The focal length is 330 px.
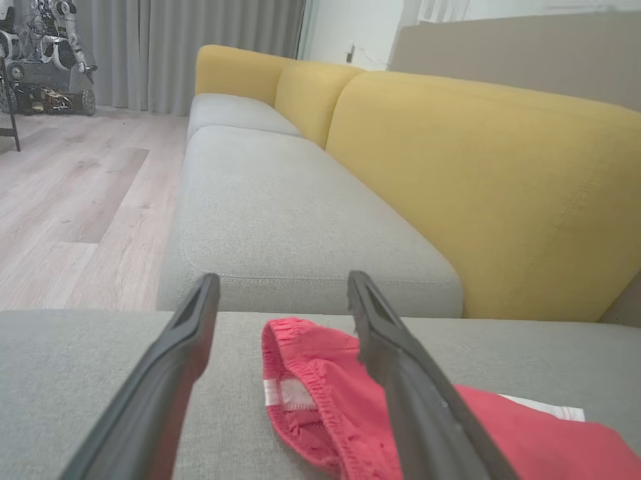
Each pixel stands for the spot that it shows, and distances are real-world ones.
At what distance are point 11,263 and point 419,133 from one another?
3.962ft

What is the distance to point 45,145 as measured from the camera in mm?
1703

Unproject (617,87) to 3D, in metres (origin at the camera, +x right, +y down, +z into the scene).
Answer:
(0.664, -0.342, 0.789)

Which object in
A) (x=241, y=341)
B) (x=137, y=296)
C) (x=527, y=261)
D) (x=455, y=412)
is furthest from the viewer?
(x=137, y=296)

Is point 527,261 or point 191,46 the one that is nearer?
point 527,261

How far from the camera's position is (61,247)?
94.4cm

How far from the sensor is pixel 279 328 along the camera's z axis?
9.17 inches

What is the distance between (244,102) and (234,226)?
1.833 meters

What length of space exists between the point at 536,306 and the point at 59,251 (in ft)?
4.125

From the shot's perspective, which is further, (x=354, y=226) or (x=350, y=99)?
(x=350, y=99)

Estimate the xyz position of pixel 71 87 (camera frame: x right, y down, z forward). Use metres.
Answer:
(-1.997, -1.243, 2.414)

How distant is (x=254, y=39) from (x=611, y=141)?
3.309 meters

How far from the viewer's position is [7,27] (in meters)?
2.224

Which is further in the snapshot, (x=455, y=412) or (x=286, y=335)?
(x=286, y=335)

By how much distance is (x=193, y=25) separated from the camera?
290.2 cm

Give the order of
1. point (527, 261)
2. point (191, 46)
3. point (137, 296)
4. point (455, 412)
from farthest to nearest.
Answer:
point (191, 46) > point (137, 296) > point (527, 261) > point (455, 412)

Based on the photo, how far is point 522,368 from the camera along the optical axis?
0.386 metres

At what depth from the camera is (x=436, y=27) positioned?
1.402m

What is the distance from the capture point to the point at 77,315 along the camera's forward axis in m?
0.316

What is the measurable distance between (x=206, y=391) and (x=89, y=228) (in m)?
1.108

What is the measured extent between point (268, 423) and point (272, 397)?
0.070 feet

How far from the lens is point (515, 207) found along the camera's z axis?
0.638 m

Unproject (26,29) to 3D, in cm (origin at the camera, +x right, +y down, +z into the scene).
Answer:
(-228.9, -166.9, 226.3)
